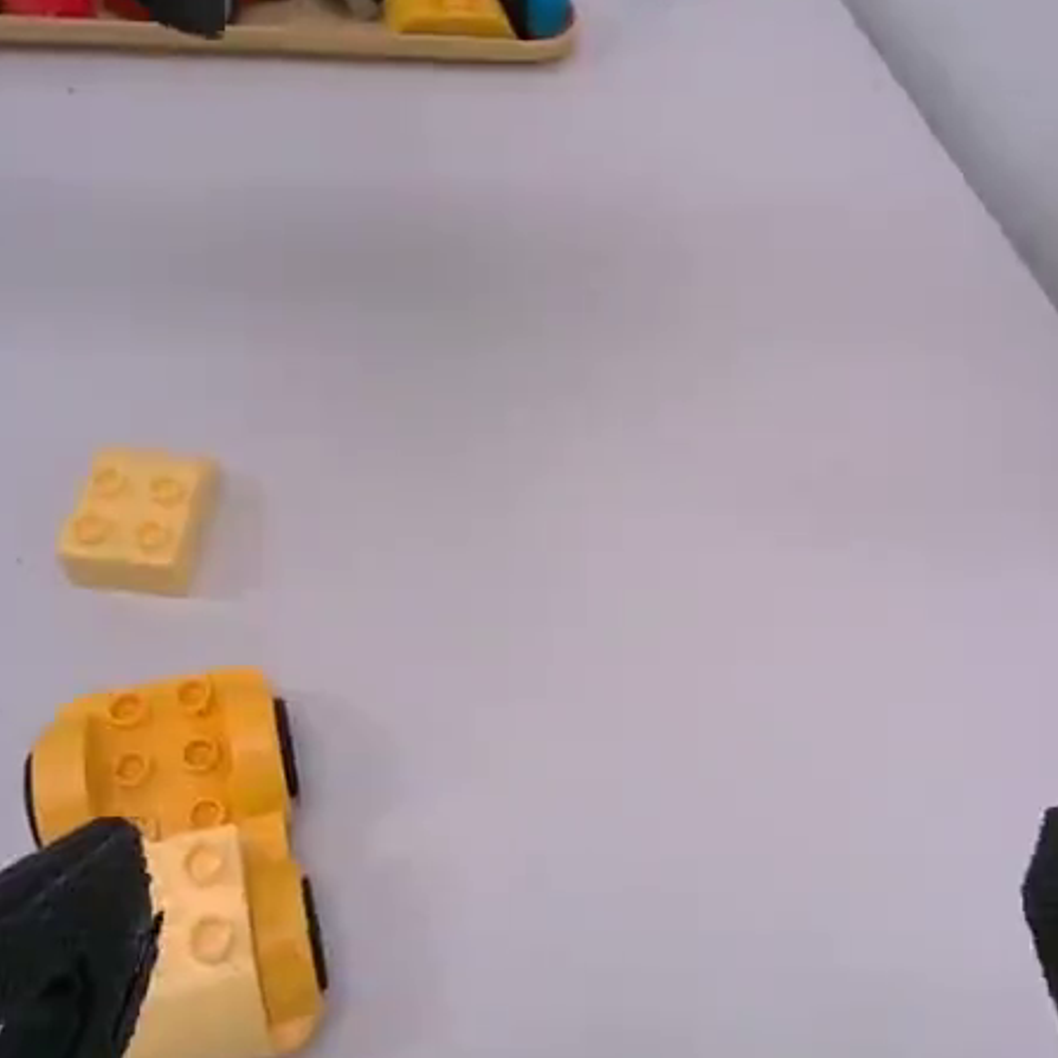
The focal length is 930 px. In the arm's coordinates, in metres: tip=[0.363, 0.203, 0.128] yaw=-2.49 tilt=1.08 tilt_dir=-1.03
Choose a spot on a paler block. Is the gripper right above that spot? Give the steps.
Paler block: pixel (195, 966)
Spot straight below the gripper: (457, 1046)
Offset right in the picture ≈ -0.058 m
Offset up in the picture ≈ 0.009 m
Picture right, in the arm's axes = (cos(yaw), sin(yaw)) = (cos(-2.49), sin(-2.49)) = (-0.795, -0.606)
Picture up, in the arm's axes = (-sin(yaw), cos(yaw)) = (0.606, -0.795)
Move = offset right · picture right + offset up · picture up = -0.058 · (-0.795, -0.606) + 0.009 · (0.606, -0.795) = (0.052, 0.028) m
Target = tip + move = (0.363, 0.203) + (0.052, 0.028) = (0.415, 0.231) m
Length of the move = √(0.052² + 0.028²) = 0.059 m
Lined up (within 0.02 m)? 0.059 ≥ 0.02, so no
